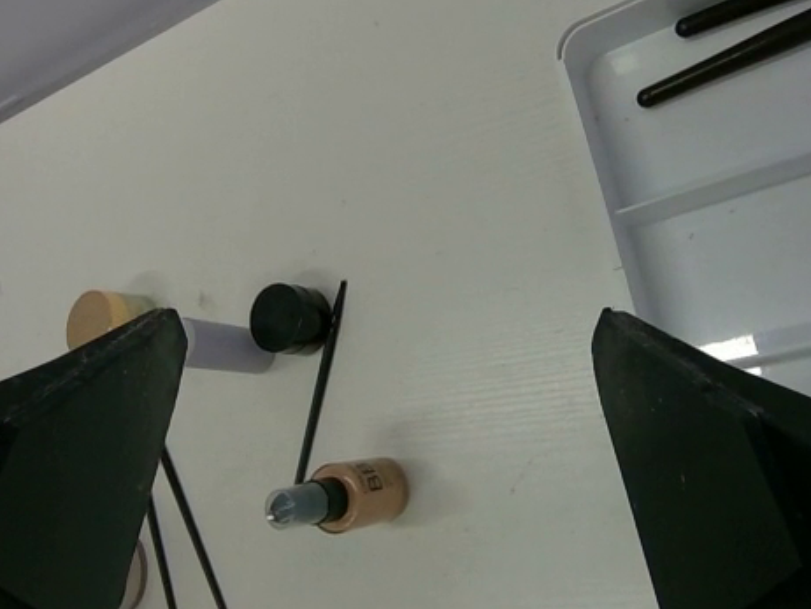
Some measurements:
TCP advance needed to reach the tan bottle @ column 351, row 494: 5.0cm.
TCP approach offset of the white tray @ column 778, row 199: 14.4cm.
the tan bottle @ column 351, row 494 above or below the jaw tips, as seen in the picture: Below.
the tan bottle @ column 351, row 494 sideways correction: 1.7cm to the left.
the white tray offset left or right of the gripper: 18.7cm to the right.
